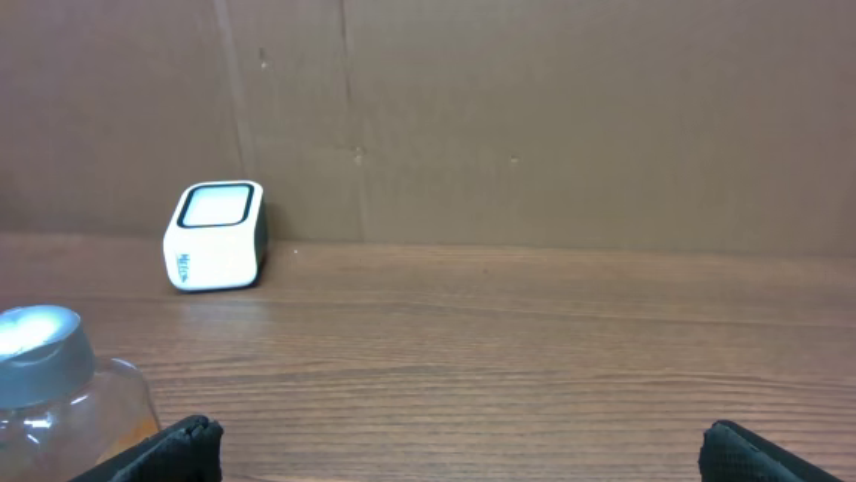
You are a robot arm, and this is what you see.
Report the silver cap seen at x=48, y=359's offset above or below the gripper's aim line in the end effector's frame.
Down by 2.7 centimetres
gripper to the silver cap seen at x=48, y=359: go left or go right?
Left
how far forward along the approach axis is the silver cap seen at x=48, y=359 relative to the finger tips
6.4 centimetres
